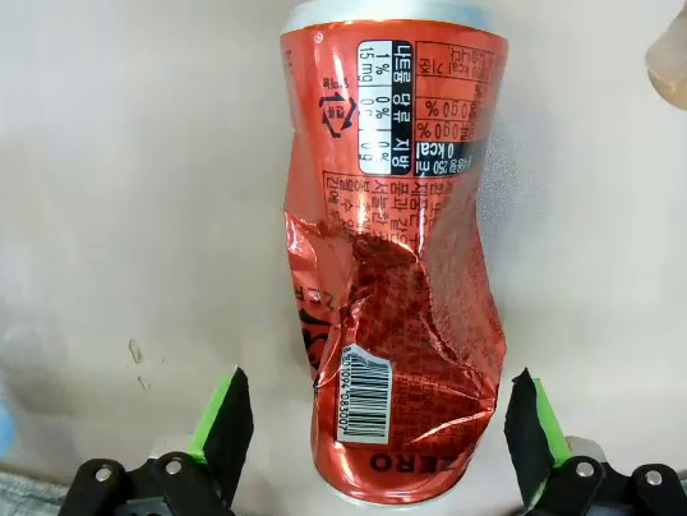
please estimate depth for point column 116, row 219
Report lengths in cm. 13.5 cm
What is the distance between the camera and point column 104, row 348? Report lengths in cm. 15.2 cm
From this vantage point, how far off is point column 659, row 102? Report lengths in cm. 12.0 cm
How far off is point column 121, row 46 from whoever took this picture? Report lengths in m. 0.115 m
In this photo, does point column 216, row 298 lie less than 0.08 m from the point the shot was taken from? no
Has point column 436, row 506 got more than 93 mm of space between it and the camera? yes
